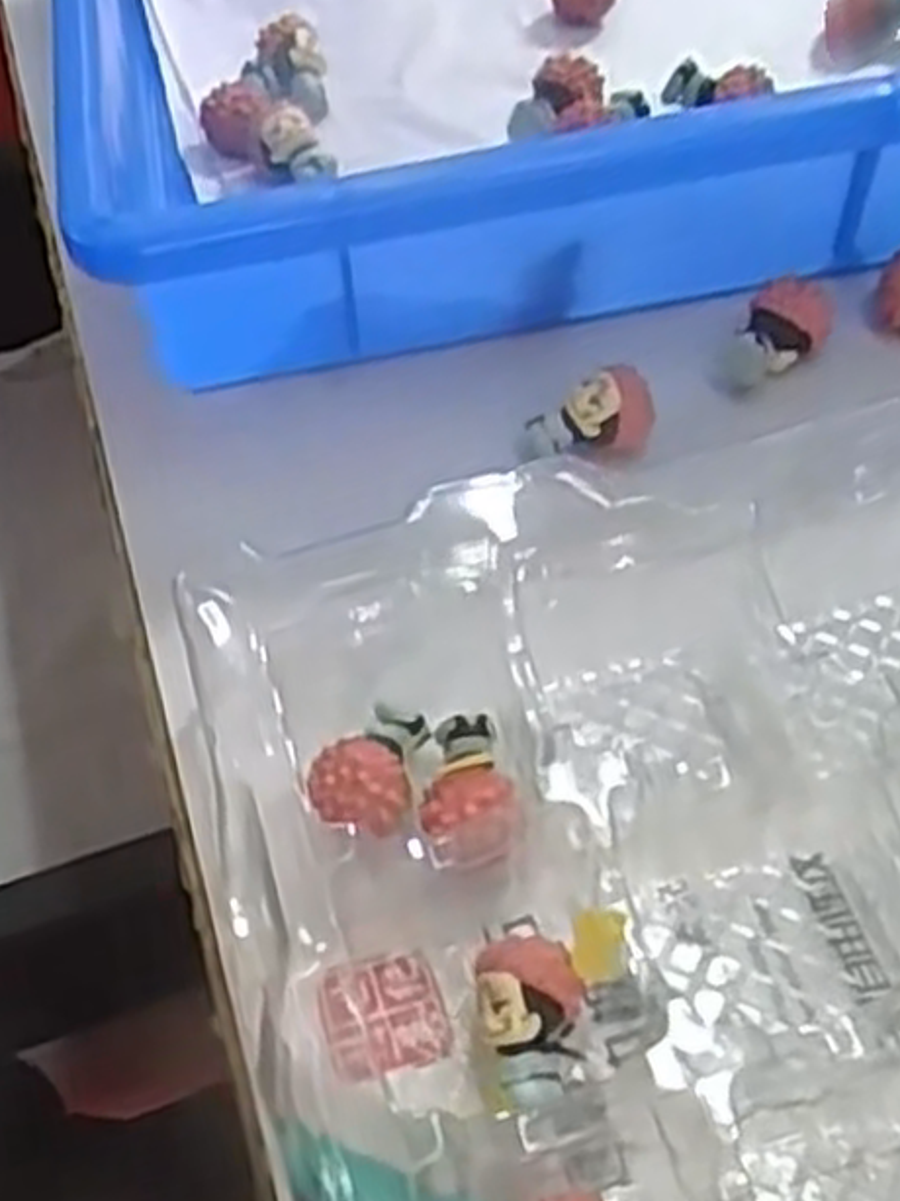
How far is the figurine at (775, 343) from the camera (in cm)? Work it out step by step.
Edge pixels: (807, 280), (744, 395)
True span ≈ 3.2 cm
Apparent span = √((807 - 744)² + (395 - 280)²) = 131 px
Focal length ≈ 1420 px
Distance = focal length · true span / apparent span = 1420 · 3.2 / 131 = 34.7 cm
